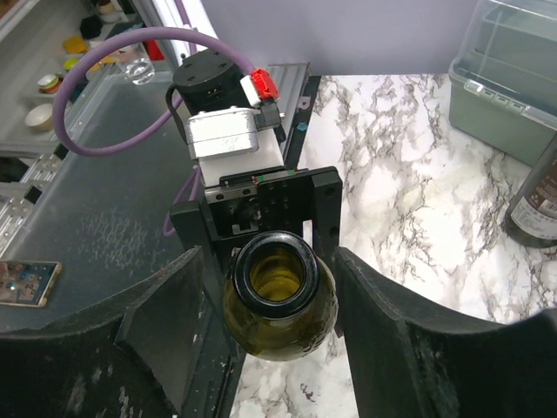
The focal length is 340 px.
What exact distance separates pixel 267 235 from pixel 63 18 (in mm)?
3101

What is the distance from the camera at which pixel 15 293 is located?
584 mm

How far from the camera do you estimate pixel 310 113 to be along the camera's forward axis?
67.3 centimetres

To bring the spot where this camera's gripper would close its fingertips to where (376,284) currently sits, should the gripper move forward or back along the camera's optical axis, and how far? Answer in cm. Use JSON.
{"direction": "back", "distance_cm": 5.0}

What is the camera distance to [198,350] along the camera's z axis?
1.552 feet

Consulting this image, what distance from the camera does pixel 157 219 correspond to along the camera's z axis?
1.995 feet

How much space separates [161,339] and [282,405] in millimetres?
386

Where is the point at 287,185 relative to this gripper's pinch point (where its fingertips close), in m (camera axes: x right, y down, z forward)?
(0.010, -0.038, 0.098)

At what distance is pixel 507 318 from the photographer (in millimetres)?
412

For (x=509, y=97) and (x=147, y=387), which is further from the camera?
(x=509, y=97)

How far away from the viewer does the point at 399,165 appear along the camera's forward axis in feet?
1.83

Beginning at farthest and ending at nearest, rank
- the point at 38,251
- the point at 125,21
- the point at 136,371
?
the point at 125,21, the point at 38,251, the point at 136,371

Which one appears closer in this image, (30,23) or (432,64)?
(432,64)

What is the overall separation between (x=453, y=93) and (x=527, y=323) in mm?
565

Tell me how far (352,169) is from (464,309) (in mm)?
268

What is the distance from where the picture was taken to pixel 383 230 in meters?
0.51

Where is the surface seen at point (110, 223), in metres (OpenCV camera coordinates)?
(-0.318, 0.022, 0.630)

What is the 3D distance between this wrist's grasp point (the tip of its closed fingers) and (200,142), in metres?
0.09

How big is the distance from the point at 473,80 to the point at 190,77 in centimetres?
40.1

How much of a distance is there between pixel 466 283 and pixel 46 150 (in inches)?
33.66

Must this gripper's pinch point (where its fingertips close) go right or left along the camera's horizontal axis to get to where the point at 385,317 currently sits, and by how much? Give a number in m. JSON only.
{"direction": "right", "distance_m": 0.029}

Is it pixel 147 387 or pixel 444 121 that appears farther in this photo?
pixel 444 121

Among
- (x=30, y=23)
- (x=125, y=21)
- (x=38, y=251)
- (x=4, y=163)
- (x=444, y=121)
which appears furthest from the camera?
(x=125, y=21)

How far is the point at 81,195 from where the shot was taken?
686 mm

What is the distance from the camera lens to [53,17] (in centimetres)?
234.4

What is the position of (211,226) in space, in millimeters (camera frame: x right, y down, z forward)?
(-55, 12, 270)

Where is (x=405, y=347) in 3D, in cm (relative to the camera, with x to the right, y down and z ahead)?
(2.2, 2.4, 5.9)
